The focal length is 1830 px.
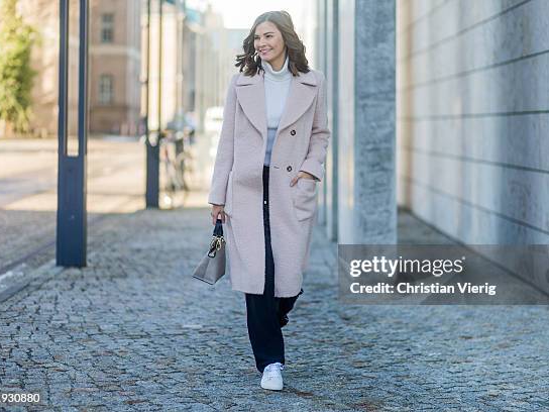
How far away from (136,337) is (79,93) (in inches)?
191

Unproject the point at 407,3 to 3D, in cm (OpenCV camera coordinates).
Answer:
(201, -307, 2777)

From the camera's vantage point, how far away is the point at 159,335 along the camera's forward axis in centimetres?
1070

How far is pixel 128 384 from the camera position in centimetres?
859

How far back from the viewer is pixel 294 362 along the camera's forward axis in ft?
31.5

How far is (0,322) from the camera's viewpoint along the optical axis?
11113 mm

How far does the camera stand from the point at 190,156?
1235 inches

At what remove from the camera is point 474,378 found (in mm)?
9101

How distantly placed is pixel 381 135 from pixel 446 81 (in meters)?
7.24

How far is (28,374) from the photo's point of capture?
8.83m

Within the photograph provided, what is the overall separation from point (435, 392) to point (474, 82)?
31.9ft

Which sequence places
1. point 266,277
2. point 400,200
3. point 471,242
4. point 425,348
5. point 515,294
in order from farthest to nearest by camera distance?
point 400,200
point 471,242
point 515,294
point 425,348
point 266,277

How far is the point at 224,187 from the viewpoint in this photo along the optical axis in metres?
8.54

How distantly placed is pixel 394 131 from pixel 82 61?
9.15 feet

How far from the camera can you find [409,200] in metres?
27.2

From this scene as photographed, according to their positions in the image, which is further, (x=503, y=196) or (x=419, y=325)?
(x=503, y=196)

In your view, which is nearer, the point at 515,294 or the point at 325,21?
the point at 515,294

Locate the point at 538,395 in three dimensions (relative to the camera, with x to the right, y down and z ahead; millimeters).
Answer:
(1221, 876, 8475)

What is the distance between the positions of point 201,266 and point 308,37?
19.0 m

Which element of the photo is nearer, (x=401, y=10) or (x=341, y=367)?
(x=341, y=367)

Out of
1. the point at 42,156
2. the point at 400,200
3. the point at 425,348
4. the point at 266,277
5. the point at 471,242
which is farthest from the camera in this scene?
the point at 42,156

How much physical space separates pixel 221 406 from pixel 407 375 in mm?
1511

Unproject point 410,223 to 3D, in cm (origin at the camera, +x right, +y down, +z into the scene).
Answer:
(173, 23, 2334)
